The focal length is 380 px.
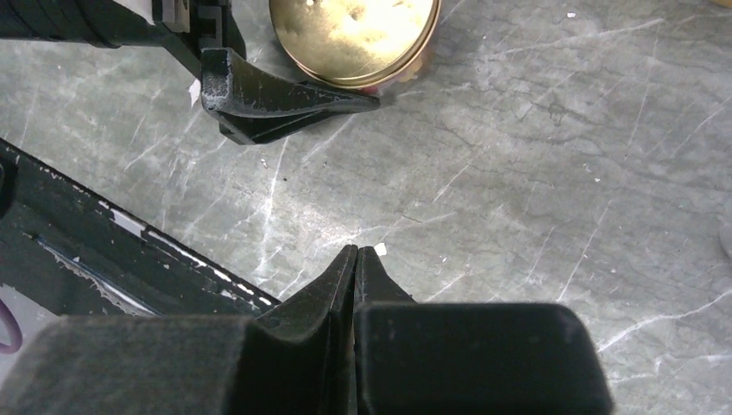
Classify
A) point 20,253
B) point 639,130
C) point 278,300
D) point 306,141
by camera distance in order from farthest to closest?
1. point 20,253
2. point 278,300
3. point 306,141
4. point 639,130

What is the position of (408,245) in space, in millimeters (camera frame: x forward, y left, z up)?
(252, -24, -27)

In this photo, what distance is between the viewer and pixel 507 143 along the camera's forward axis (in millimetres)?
229

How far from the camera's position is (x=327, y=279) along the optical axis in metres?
0.105

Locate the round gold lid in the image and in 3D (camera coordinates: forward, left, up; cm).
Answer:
(354, 30), at (17.5, 0.9, 8.2)

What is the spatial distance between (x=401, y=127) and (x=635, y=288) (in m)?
0.173

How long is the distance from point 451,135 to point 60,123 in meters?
0.315

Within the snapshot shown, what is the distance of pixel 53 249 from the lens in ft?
1.046

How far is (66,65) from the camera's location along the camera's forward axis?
296mm

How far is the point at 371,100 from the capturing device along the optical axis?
0.717 ft

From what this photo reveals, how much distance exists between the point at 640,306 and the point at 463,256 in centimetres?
10.8

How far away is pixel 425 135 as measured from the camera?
24.0cm

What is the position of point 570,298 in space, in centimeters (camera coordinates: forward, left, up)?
(23.3, -12.4, -5.8)

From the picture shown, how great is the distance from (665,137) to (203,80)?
0.783ft

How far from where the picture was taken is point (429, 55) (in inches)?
9.16

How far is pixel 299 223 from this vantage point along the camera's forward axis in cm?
26.8

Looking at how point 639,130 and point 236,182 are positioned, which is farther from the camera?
point 236,182
